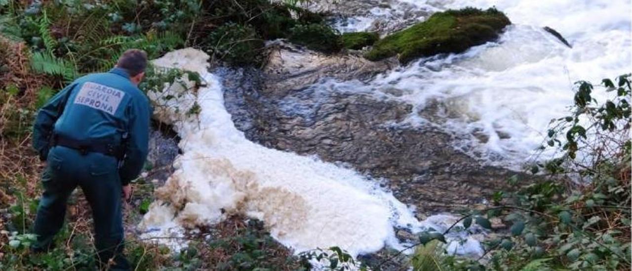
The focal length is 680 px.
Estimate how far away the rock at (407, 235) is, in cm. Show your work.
Opposite edges: (395, 235), (415, 235)
Actual size ~ 18.2 cm
Apparent size = 415 - 395 = 20 px
Distance = focal length * actual size / apparent size = 680 * 18.2 / 20 = 618.8 cm
